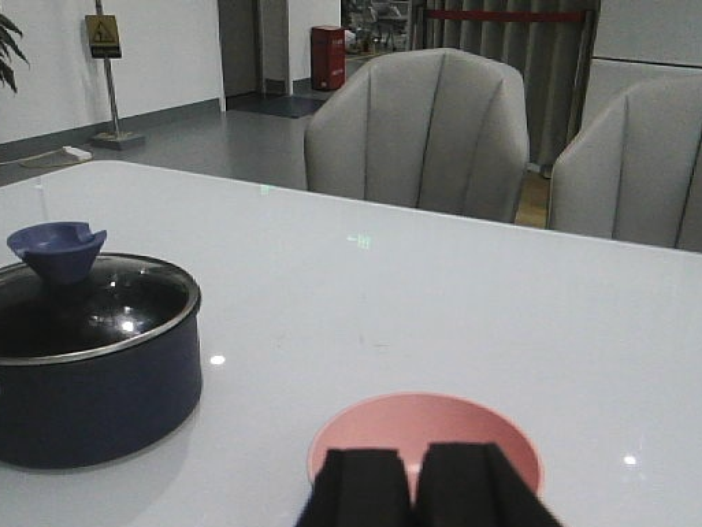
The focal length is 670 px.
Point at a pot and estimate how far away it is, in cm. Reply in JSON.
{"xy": [82, 349], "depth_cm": 42.5}
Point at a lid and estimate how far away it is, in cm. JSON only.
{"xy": [22, 320], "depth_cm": 44.0}
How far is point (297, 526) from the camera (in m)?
0.091
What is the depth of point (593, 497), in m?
0.450
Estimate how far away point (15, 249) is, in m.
0.449
